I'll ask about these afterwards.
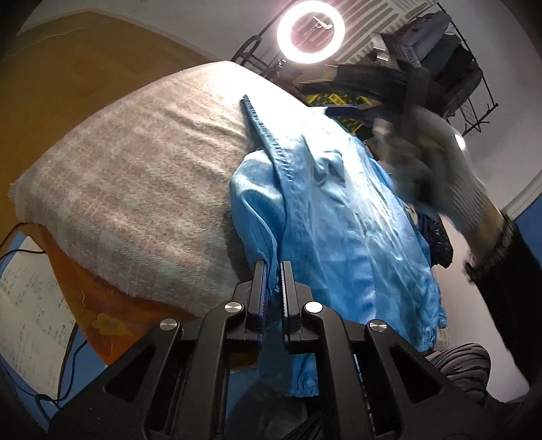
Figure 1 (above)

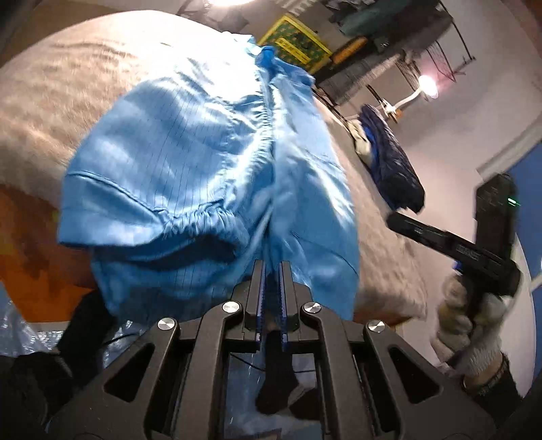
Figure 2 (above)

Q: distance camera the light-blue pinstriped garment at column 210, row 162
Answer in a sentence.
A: It's about 17.0 centimetres away.
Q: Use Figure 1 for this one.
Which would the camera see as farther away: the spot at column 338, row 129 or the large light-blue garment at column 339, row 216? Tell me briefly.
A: The spot at column 338, row 129, by depth.
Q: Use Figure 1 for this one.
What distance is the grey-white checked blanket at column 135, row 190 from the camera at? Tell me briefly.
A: Roughly 14.6 centimetres from the viewpoint.
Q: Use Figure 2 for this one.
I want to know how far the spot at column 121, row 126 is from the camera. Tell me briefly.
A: Around 10.6 centimetres.
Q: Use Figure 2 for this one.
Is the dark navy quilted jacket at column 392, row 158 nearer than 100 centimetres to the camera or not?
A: Yes.
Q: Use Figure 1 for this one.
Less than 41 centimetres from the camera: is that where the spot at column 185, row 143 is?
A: Yes.
